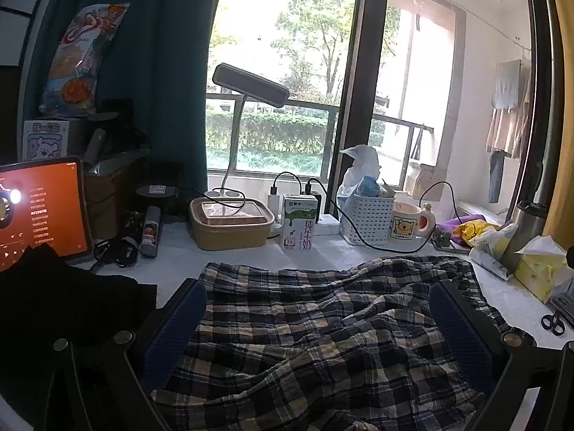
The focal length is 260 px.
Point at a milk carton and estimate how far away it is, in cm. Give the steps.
Location: (300, 208)
Opposite edges: (282, 221), (314, 223)
Apparent size = √((314 − 282)² + (223 − 221)²) = 32 px
Actual size ≈ 6.2 cm
Distance from the camera = focal length × actual size ÷ apparent size = 260 × 6.2 ÷ 32 = 50.4 cm
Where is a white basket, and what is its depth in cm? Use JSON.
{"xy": [371, 214], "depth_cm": 55.8}
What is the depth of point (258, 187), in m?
2.02
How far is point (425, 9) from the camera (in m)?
1.78
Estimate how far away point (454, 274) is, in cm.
41.6
